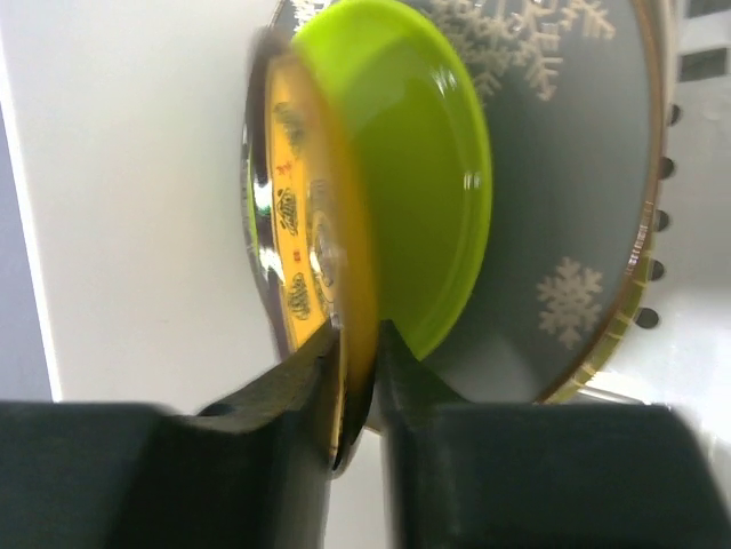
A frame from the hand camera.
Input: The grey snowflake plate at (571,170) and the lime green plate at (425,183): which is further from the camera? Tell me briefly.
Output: The lime green plate, it's more distant.
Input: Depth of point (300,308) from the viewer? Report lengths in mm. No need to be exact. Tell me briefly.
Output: About 204 millimeters from the camera.
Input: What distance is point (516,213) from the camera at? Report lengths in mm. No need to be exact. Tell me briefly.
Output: Depth: 141 millimeters.
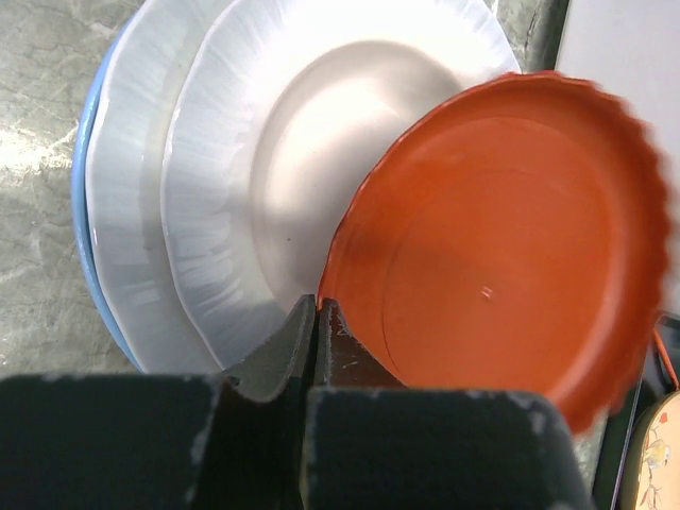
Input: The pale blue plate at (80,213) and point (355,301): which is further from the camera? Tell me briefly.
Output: Point (355,301), it's more distant.
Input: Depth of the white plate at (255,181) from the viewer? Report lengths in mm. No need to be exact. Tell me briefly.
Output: About 145 millimeters from the camera.
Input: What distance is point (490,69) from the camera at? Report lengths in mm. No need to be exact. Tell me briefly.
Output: Depth: 187 millimeters.
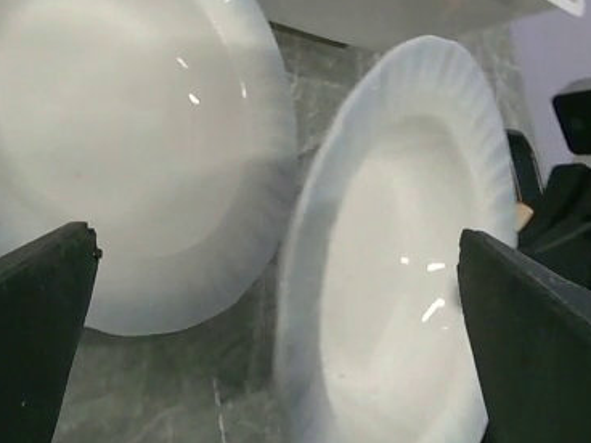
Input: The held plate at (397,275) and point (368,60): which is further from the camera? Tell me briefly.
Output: Point (368,60), it's more distant.
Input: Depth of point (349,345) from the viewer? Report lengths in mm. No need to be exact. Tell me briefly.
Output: About 243 millimeters from the camera.
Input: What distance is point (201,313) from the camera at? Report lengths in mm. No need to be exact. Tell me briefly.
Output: Depth: 282 millimeters.
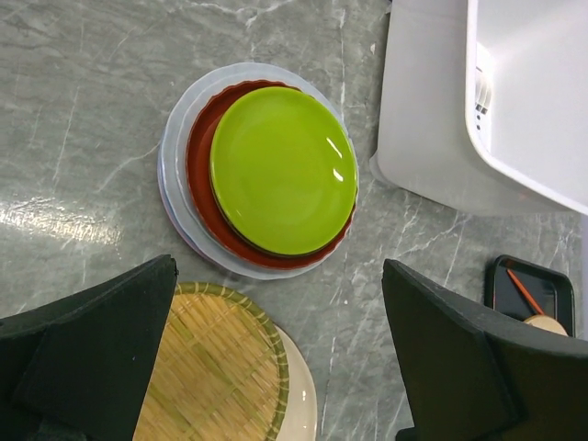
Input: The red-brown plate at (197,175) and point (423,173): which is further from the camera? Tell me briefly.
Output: Point (423,173), it's more distant.
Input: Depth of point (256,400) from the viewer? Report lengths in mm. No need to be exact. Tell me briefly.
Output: About 319 millimeters from the camera.
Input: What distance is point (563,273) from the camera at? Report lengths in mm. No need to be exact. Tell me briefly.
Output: Depth: 693 millimeters.
